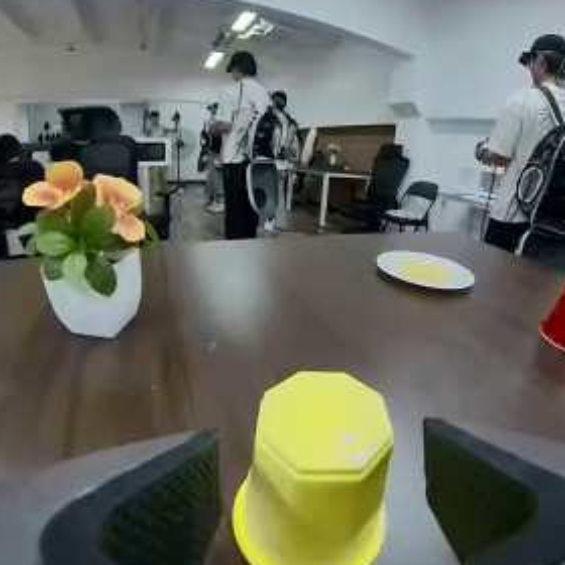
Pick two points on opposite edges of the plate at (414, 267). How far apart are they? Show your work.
Real size: about 15.5 cm
Edges: (376, 261), (473, 280)
Size in the image = sqrt((473 - 376)^2 + (280 - 261)^2) = 99 px
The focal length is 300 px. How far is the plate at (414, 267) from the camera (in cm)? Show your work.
Distance from the camera = focal length * real size / size in the image = 300 * 15.5 / 99 = 47.0 cm
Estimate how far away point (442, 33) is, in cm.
243.2
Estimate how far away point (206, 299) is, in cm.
32.8
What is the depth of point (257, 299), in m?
0.342
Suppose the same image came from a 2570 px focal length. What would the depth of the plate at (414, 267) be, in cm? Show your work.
Distance from the camera = focal length * real size / size in the image = 2570 * 15.5 / 99 = 402.4 cm
